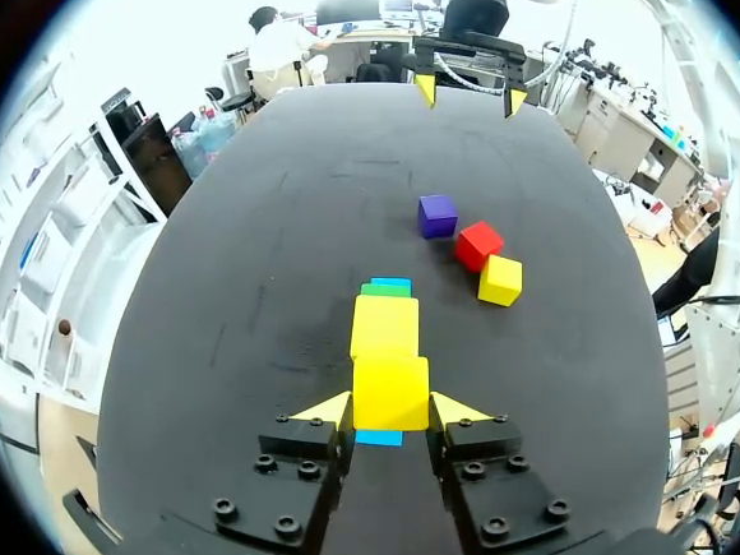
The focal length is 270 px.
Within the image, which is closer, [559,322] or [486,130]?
[559,322]

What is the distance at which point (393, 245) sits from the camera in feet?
0.846

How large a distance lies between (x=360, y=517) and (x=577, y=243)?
1.172 ft

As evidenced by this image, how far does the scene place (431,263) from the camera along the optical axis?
24.5cm

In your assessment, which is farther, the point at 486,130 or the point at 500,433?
the point at 486,130

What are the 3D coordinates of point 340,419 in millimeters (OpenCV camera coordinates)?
(-12, 51, 87)

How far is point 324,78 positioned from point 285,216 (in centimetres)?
200.0

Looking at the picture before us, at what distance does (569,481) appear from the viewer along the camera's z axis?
0.413 ft

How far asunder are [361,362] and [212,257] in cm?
24.2

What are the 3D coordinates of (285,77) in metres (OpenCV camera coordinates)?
(-0.595, -1.352, 1.375)

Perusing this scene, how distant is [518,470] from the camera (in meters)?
0.054

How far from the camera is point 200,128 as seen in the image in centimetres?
139.9

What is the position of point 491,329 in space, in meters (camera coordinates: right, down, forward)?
(0.102, 0.043, 0.207)

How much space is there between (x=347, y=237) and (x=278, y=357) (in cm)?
13.2

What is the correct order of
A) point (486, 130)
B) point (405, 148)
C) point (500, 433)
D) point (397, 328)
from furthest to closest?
point (486, 130)
point (405, 148)
point (397, 328)
point (500, 433)

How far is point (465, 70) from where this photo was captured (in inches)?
75.79

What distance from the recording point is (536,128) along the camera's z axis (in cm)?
40.7

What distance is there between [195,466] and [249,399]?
3.53 inches

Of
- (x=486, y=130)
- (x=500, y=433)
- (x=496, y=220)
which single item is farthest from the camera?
(x=486, y=130)

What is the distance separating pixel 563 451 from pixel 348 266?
0.838 feet

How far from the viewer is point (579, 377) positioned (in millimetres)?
174

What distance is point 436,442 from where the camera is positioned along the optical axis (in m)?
0.084

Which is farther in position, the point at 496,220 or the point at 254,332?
the point at 496,220
